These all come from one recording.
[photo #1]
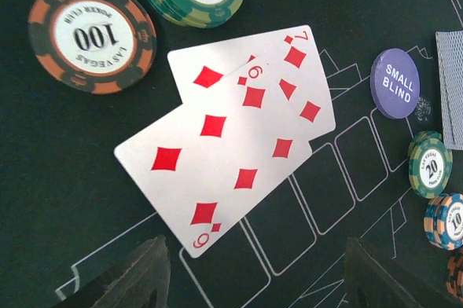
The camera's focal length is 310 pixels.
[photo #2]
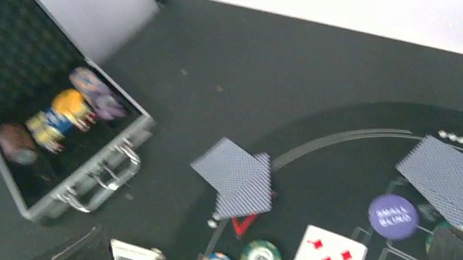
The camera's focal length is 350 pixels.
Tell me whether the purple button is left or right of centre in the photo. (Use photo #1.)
right

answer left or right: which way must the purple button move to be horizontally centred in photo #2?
left

